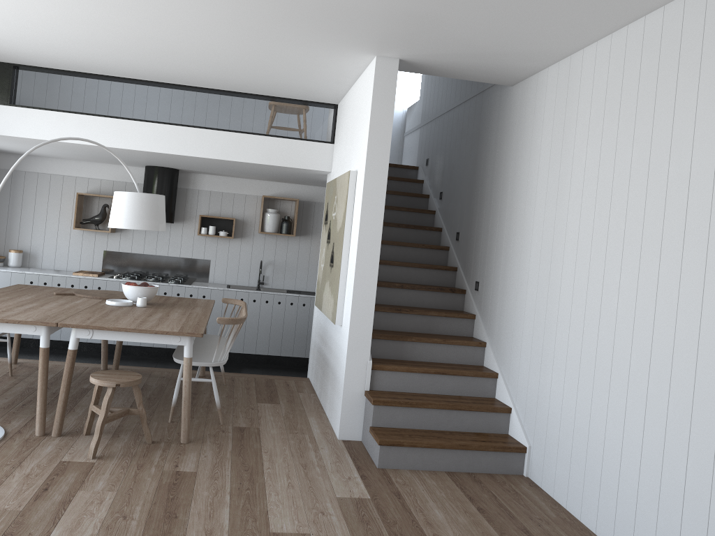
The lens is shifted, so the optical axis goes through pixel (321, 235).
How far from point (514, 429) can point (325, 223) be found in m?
2.57

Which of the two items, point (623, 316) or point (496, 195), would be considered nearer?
point (623, 316)

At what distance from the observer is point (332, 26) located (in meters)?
4.03

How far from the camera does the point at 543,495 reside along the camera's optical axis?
3.85m

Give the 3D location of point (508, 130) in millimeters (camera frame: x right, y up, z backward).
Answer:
(1515, 852, -5012)

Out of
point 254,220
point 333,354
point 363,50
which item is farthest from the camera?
point 254,220

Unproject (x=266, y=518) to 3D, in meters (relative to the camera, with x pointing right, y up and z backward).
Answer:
(-0.28, -1.46, -3.17)

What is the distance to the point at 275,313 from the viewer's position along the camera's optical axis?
7.57 meters

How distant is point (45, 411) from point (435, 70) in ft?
12.1

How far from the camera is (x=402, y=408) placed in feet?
14.2

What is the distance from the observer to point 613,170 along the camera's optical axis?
3.53m

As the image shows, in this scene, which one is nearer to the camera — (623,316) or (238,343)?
(623,316)

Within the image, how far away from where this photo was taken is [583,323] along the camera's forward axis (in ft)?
12.1

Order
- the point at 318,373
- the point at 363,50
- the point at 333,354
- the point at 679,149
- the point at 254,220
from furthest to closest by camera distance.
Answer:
the point at 254,220 > the point at 318,373 > the point at 333,354 > the point at 363,50 > the point at 679,149

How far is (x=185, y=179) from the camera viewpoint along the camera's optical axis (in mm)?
7986

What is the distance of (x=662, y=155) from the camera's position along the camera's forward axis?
3128mm

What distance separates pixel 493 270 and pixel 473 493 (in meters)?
1.88

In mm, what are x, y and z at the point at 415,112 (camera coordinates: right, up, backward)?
(1195, 1584, -7944)

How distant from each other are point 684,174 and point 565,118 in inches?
50.4

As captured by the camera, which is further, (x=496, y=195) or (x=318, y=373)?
(x=318, y=373)

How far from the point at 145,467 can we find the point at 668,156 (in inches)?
132

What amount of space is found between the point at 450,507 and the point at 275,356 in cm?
425

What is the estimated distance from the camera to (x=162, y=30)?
4.45 meters
